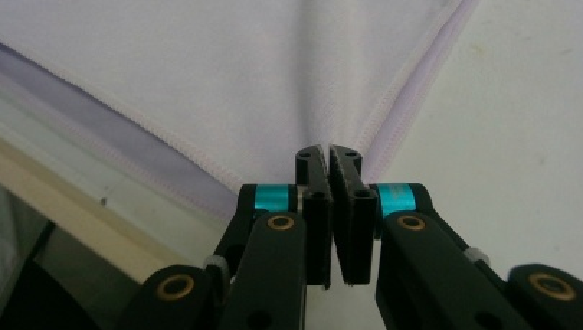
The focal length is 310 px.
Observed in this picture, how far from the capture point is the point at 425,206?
0.080 meters

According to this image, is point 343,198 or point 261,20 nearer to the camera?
point 343,198

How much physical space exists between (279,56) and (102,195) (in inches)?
4.68

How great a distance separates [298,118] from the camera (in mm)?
158

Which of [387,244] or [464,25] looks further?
[464,25]

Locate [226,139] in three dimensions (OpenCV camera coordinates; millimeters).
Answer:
(-32, -13, 155)

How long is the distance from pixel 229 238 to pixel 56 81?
17.9 cm

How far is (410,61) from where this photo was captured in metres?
0.188

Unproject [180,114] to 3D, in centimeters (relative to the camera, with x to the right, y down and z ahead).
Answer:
(-5.9, -2.7, 16.6)

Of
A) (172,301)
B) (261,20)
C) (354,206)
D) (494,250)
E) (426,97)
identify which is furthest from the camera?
(261,20)

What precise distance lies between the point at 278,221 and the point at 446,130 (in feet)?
0.415

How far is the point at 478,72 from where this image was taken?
0.602 feet

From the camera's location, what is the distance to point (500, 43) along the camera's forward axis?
0.647ft

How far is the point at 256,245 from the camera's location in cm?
6.3

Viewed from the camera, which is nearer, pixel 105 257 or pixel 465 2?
pixel 105 257

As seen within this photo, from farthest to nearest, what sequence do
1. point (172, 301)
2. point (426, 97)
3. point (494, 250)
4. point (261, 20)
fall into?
1. point (261, 20)
2. point (426, 97)
3. point (494, 250)
4. point (172, 301)

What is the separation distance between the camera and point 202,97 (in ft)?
0.564

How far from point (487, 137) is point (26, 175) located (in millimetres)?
231

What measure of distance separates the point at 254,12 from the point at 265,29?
0.064 ft

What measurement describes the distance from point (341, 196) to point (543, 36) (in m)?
0.210

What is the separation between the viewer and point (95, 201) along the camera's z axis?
0.144m

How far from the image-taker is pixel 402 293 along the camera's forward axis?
2.53 inches

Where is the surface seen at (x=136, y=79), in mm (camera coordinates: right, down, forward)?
(-92, -50, 183)
